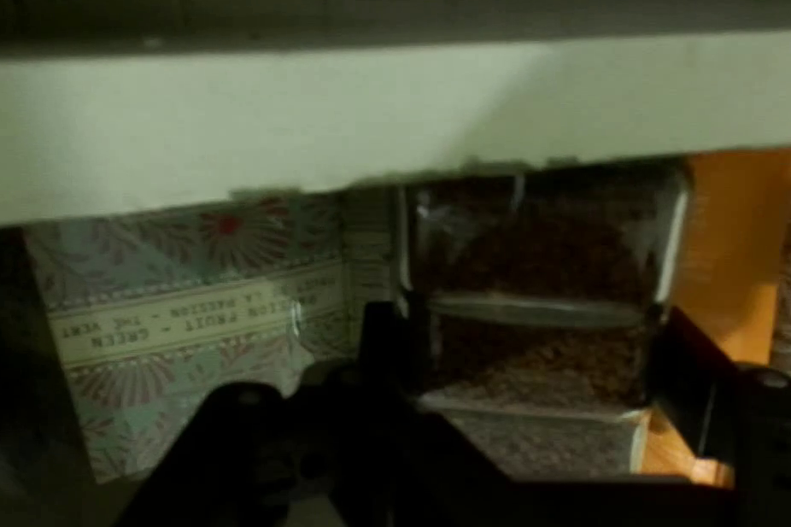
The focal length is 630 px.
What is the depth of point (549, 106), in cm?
9.9
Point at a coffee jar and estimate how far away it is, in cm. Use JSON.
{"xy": [533, 258], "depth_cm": 12.0}
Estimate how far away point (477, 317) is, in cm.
12.7
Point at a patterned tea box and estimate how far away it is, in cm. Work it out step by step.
Pixel: (191, 326)
Endpoints: (57, 355), (349, 313)
Size in the image = √((349 - 57)² + (355 - 313)²) = 295 px
True size ≈ 7.2 cm
Depth = focal length × true size / size in the image = 630 × 7.2 / 295 = 15.4 cm
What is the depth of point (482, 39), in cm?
9.2
